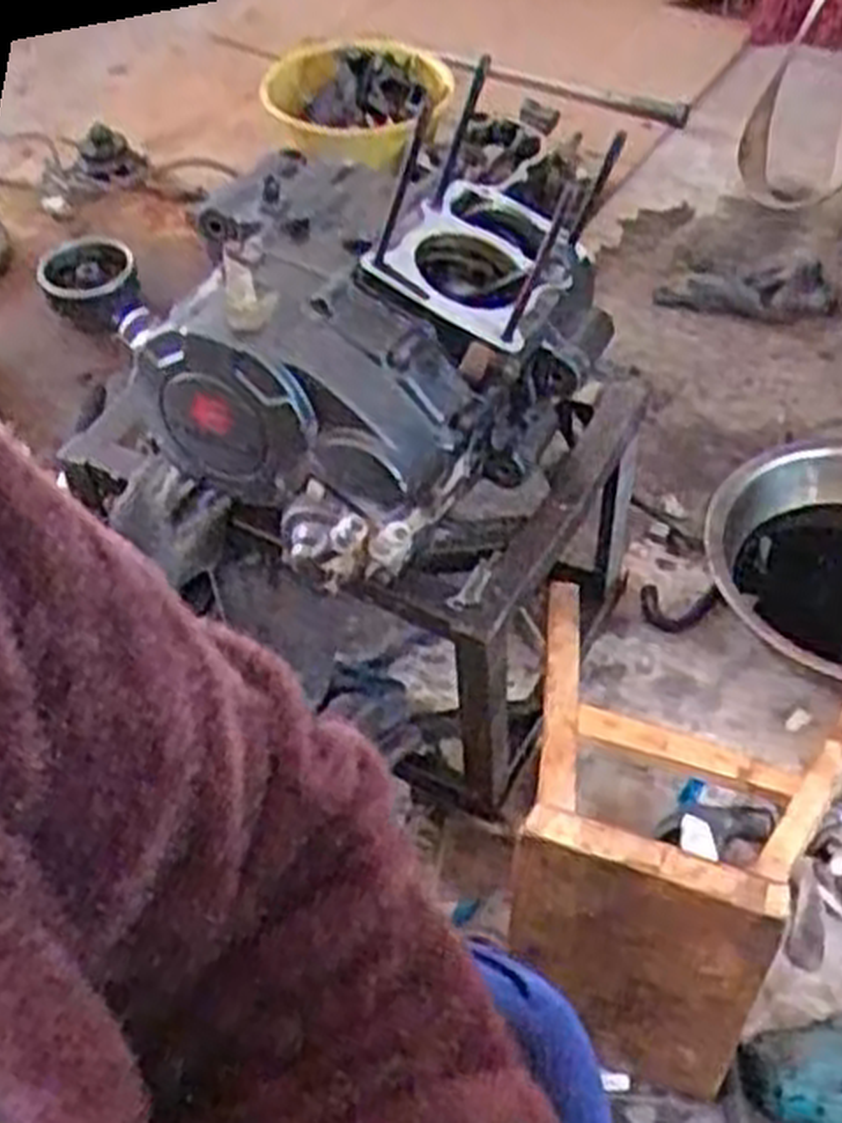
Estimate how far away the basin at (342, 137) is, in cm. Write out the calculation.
Edge pixels: (259, 91), (453, 91)
Physical size ≈ 24.9 cm
Apparent size = 453 - 259 = 194 px
Focal length ≈ 1200 px
Depth = focal length · physical size / apparent size = 1200 · 24.9 / 194 = 154.0 cm
